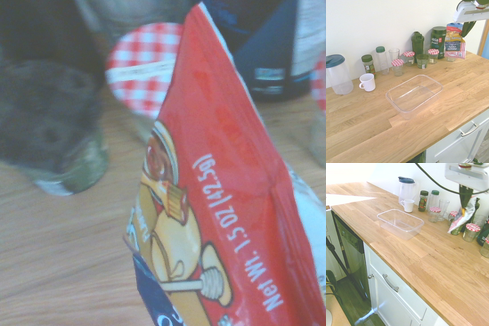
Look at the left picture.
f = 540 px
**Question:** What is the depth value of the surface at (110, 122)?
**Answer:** approx. 0.505 meters

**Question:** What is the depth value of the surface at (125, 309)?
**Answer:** approx. 0.429 meters

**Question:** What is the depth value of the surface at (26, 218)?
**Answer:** approx. 0.471 meters

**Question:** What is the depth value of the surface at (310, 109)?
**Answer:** approx. 0.487 meters

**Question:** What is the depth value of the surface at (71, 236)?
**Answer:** approx. 0.460 meters

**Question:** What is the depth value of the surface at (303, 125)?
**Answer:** approx. 0.480 meters

